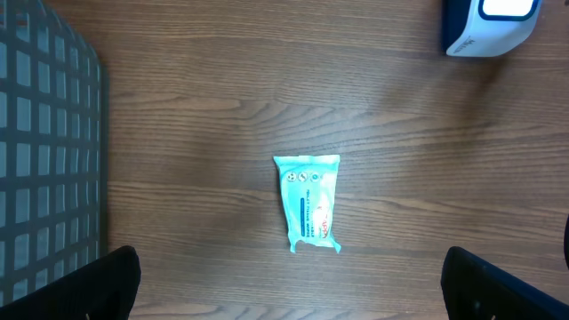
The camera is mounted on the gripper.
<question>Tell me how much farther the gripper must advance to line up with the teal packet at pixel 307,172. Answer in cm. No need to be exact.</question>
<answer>Approximately 26 cm.</answer>
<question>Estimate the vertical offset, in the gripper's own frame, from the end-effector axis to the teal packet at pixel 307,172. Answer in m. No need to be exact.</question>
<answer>Shift 0.11 m down.</answer>
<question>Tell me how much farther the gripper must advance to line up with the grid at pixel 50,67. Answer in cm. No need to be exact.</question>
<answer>Approximately 20 cm.</answer>
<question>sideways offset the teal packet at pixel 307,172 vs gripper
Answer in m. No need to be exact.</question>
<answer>Maybe 0.03 m right.</answer>
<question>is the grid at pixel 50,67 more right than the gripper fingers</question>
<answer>no</answer>
